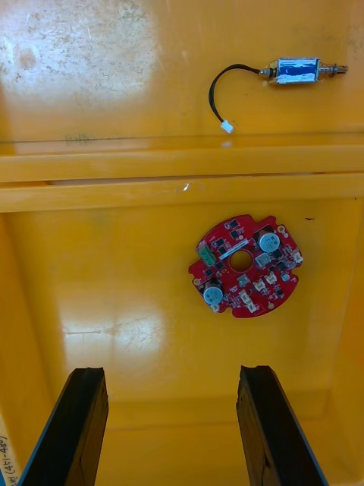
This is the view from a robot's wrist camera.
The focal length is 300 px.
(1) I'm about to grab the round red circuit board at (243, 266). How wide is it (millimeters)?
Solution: About 89 millimeters across.
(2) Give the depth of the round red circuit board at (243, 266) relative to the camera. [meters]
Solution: Depth: 0.26 meters.
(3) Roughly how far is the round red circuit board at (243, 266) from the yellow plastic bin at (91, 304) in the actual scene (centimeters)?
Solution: About 14 centimeters, straight-line.
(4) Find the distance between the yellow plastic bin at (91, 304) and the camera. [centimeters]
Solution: Depth: 27 centimeters.
